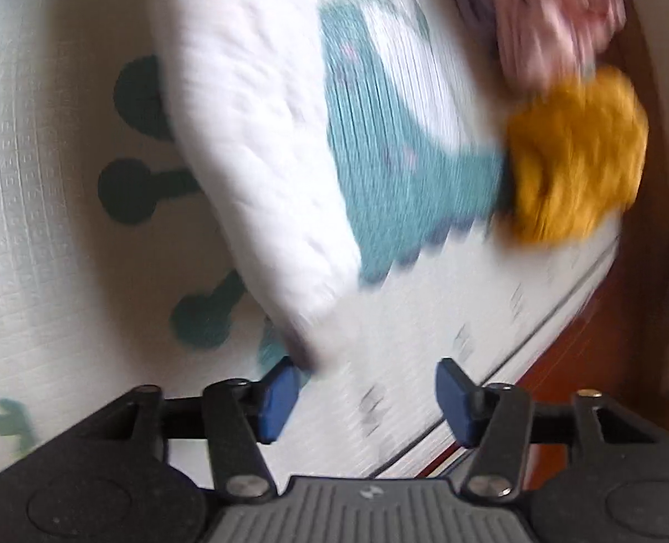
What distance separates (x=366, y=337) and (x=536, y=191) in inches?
8.51

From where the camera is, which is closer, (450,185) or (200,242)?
(200,242)

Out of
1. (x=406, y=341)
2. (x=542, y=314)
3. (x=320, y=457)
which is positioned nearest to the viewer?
(x=320, y=457)

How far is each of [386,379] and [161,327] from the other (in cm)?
14.5

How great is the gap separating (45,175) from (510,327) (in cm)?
36.8

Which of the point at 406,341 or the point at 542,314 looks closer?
the point at 406,341

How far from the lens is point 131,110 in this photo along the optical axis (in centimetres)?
15.0

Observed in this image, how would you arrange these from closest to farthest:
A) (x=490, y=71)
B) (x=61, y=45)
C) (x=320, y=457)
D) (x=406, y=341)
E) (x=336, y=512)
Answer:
(x=336, y=512), (x=61, y=45), (x=320, y=457), (x=406, y=341), (x=490, y=71)

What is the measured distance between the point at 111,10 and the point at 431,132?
0.221 metres

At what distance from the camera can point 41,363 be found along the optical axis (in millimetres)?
129

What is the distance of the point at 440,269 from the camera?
0.285 metres

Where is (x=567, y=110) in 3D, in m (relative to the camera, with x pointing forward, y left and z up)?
(0.314, -0.210, 0.150)

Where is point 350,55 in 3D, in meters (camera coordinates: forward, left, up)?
(0.227, -0.007, 0.132)

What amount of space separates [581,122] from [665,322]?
4.014 feet

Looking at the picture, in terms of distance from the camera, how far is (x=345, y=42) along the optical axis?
0.735 feet

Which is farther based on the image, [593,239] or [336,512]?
[593,239]

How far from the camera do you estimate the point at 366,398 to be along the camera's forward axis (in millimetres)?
241

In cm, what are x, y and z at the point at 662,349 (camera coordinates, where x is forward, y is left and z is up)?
(110.3, -114.7, -27.8)

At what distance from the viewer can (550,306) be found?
42.3 cm

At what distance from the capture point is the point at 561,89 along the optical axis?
1.010 ft

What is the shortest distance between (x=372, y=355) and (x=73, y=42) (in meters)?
0.229

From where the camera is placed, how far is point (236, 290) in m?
0.186

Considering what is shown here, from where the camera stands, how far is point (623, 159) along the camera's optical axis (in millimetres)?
355
